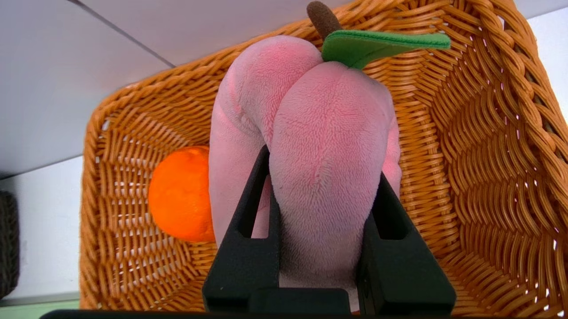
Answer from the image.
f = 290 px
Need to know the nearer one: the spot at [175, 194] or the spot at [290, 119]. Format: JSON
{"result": "spot at [290, 119]"}
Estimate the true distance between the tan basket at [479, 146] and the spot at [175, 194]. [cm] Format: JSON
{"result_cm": 19.1}
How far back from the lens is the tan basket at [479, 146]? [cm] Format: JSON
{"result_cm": 16.8}
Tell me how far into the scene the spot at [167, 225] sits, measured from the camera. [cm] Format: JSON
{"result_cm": 19.7}
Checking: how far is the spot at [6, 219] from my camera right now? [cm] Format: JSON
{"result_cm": 36.5}
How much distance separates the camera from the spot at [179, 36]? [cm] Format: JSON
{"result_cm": 18.7}
